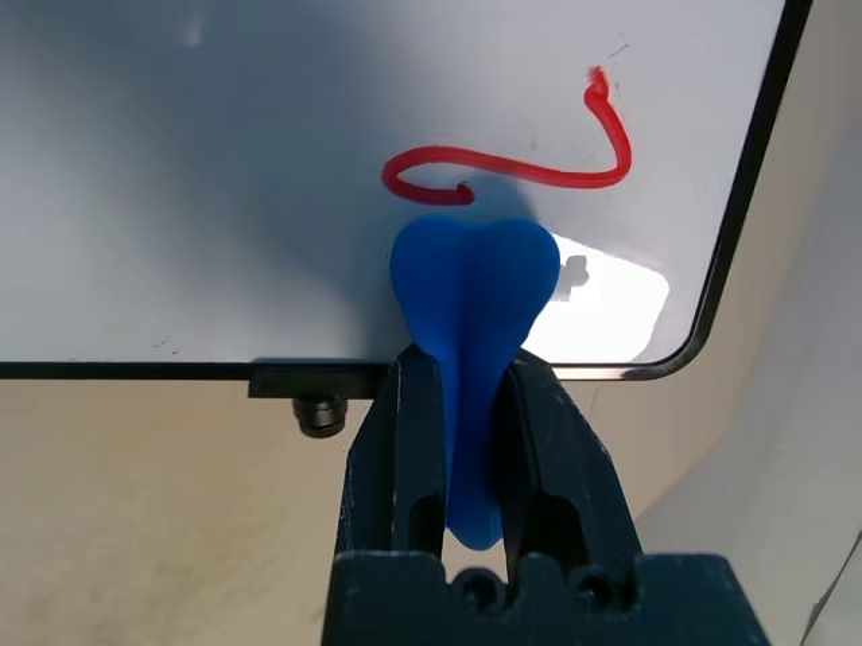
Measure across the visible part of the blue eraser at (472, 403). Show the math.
Actual size: about 7.0 cm
Edges: (470, 546), (476, 222)
Size in the image = sqrt((476 - 470)^2 + (546 - 222)^2) = 324 px
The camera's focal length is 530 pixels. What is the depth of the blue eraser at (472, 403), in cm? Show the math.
Distance = focal length * actual size / size in the image = 530 * 7.0 / 324 = 11.5 cm
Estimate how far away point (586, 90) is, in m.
0.120
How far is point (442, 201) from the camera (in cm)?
12.9
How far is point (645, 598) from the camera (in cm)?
6.1
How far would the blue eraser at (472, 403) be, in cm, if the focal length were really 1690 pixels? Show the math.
Distance = focal length * actual size / size in the image = 1690 * 7.0 / 324 = 36.5 cm
